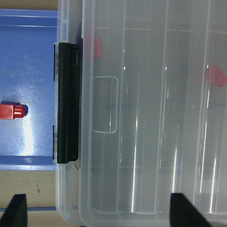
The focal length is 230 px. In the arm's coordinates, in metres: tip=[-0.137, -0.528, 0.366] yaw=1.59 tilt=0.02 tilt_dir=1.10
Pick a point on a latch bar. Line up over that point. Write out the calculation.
Latch bar: pixel (67, 104)
Where the gripper would land: (83, 118)
Gap right in the image ≈ -0.028 m
Gap up in the image ≈ 0.047 m
Image right, in the arm's axes = (cos(yaw), sin(yaw)) = (cos(1.59), sin(1.59)) = (-0.019, 1.000)
Image up, in the arm's axes = (-sin(yaw), cos(yaw)) = (-1.000, -0.019)
Move = gap right · image right + gap up · image up = -0.028 · (-0.019, 1.000) + 0.047 · (-1.000, -0.019) = (-0.046, -0.029) m
Target = tip + move = (-0.137, -0.528) + (-0.046, -0.029) = (-0.183, -0.557) m
Length of the move = √((-0.046)² + (-0.029)²) = 0.054 m
Already lined up (within 0.02 m)? 0.054 ≥ 0.02, so no
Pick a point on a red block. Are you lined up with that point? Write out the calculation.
Red block: pixel (9, 111)
Where the gripper would land: (83, 118)
Gap right in the image ≈ -0.155 m
Gap up in the image ≈ 0.021 m
Image right, in the arm's axes = (cos(yaw), sin(yaw)) = (cos(1.59), sin(1.59)) = (-0.019, 1.000)
Image up, in the arm's axes = (-sin(yaw), cos(yaw)) = (-1.000, -0.019)
Move = gap right · image right + gap up · image up = -0.155 · (-0.019, 1.000) + 0.021 · (-1.000, -0.019) = (-0.018, -0.155) m
Target = tip + move = (-0.137, -0.528) + (-0.018, -0.155) = (-0.155, -0.683) m
Length of the move = √((-0.018)² + (-0.155)²) = 0.156 m
Lined up (within 0.02 m)? 0.156 ≥ 0.02, so no
